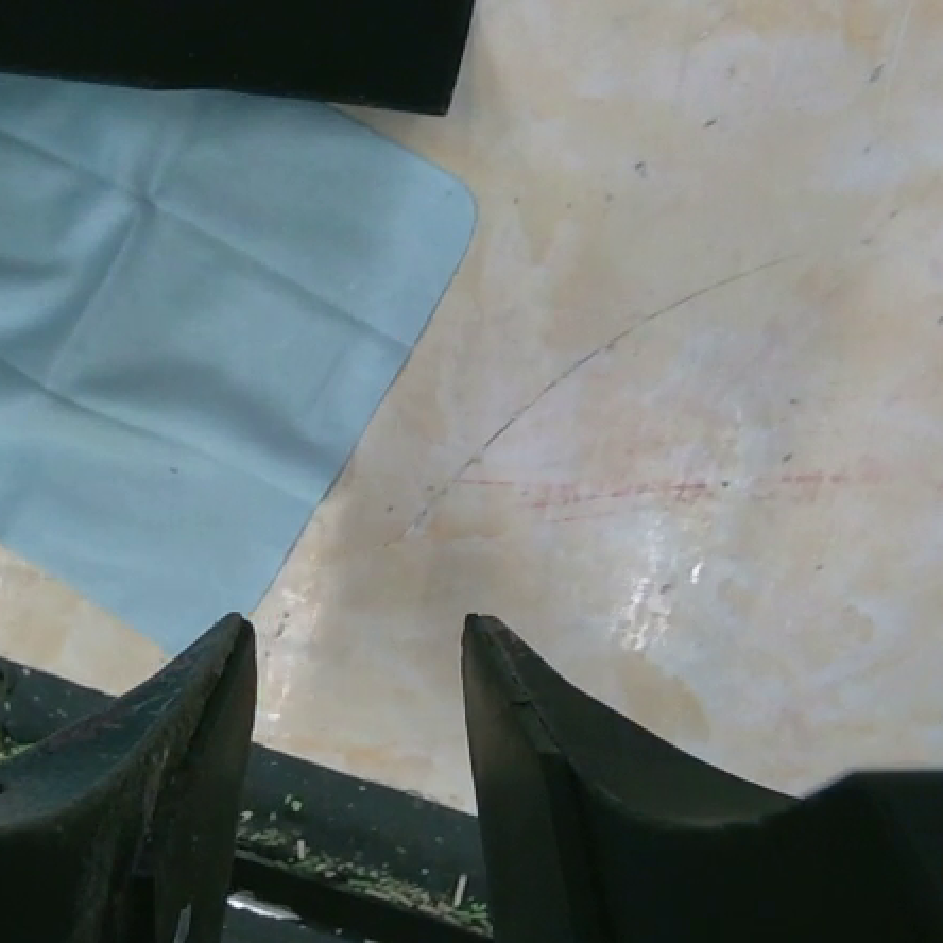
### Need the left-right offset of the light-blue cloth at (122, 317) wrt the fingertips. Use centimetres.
5.8 to the left

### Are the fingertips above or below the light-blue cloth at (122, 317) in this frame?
below

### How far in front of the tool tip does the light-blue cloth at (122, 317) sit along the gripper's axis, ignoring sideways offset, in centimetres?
8.2

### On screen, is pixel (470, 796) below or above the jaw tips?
below

